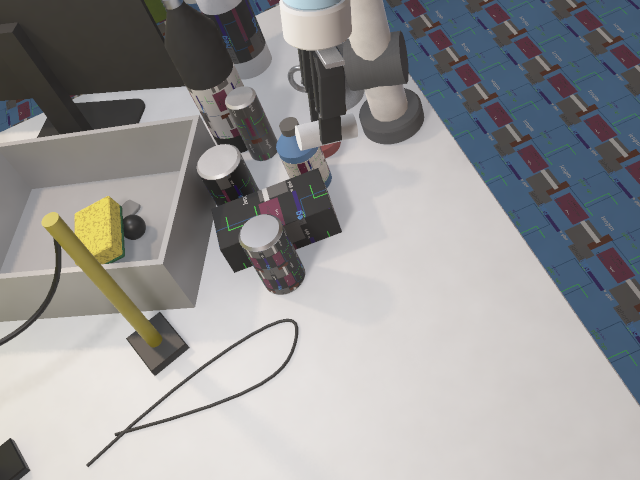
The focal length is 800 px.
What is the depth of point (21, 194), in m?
1.48
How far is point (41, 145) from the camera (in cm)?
140.3
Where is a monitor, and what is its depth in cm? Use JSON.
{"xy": [81, 59], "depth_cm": 138.6}
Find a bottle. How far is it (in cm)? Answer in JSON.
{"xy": [203, 68], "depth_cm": 126.4}
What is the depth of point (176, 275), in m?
1.18
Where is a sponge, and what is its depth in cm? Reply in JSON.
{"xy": [102, 230], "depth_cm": 128.4}
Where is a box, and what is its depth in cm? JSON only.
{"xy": [285, 202], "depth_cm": 122.8}
